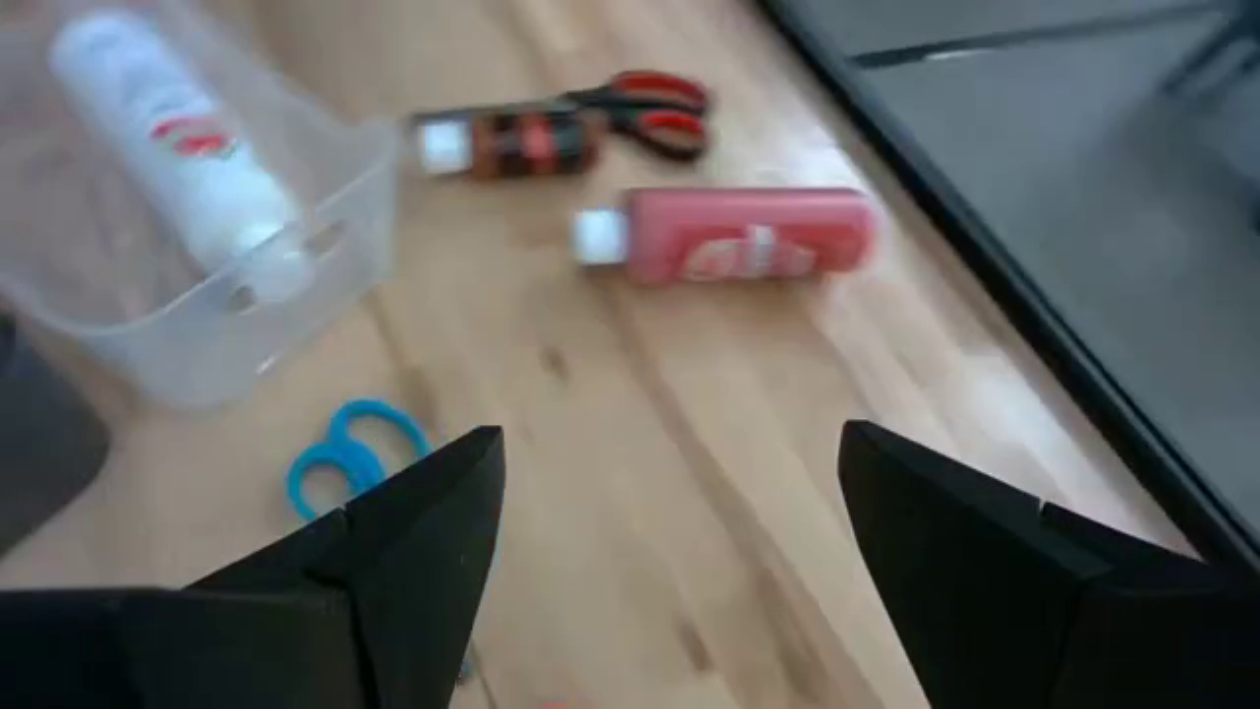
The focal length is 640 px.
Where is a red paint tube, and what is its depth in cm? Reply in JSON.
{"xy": [684, 235], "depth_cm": 32.3}
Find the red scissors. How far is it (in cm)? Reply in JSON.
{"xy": [654, 105], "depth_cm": 41.6}
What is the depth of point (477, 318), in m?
0.324
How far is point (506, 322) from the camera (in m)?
0.327
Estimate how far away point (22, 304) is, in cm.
27.6
